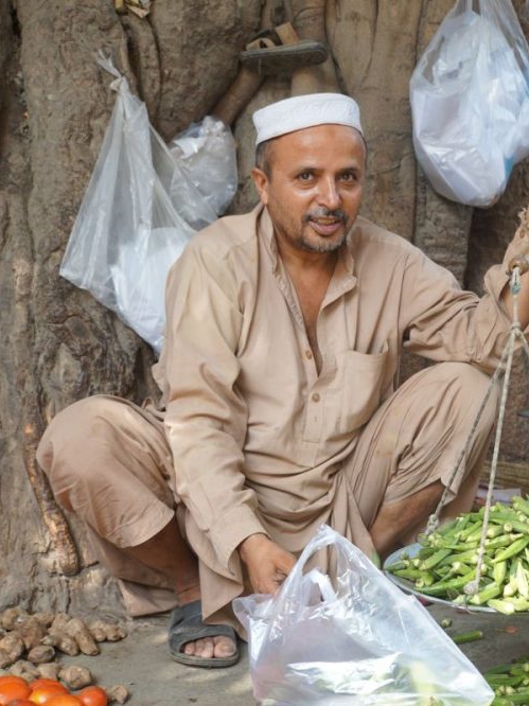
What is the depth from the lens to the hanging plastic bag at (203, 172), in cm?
370.7
